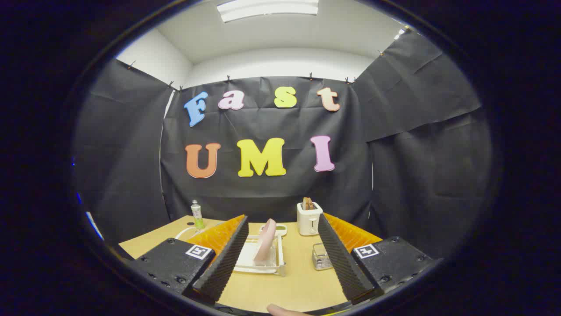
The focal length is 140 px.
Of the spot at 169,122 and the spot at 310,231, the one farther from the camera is the spot at 169,122.
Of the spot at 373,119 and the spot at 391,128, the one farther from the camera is the spot at 373,119.
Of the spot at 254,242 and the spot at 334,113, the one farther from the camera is the spot at 334,113.
